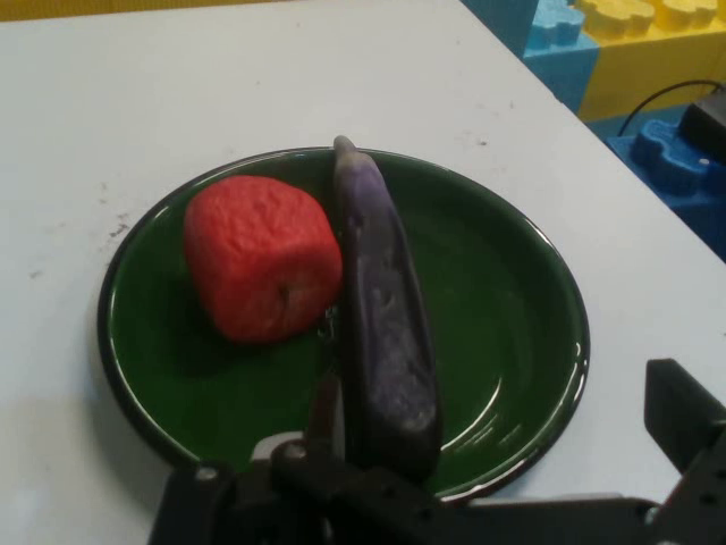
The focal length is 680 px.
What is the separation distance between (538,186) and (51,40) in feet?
1.20

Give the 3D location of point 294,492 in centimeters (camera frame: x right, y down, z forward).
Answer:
(-1.2, 3.9, 12.2)

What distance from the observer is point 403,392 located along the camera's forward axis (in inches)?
10.68

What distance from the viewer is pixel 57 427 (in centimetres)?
28.8

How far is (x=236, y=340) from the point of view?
0.31m

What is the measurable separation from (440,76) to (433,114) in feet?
0.18

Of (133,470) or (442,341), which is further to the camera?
(442,341)

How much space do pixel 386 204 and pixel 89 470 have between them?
0.592 ft

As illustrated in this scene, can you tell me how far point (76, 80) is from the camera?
0.47 meters

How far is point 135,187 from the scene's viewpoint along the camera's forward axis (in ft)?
1.31

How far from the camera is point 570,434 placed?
0.31 metres

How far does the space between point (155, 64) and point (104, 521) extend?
34.5 cm

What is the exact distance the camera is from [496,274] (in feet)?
1.19

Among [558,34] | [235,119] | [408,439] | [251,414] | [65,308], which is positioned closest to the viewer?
[408,439]

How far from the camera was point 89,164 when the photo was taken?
41.2 centimetres

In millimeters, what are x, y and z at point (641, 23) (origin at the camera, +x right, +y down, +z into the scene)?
(467, -419, 1168)

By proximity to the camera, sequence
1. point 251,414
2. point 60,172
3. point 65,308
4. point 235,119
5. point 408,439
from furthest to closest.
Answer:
point 235,119
point 60,172
point 65,308
point 251,414
point 408,439

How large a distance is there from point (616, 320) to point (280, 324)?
0.18 m

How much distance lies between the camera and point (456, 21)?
1.968 ft

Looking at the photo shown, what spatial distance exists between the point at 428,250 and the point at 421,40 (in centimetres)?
26.1

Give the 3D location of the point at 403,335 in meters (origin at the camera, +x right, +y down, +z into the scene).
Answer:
(0.017, 0.027, 0.293)

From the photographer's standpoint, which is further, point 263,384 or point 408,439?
point 263,384

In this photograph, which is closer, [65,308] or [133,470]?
[133,470]
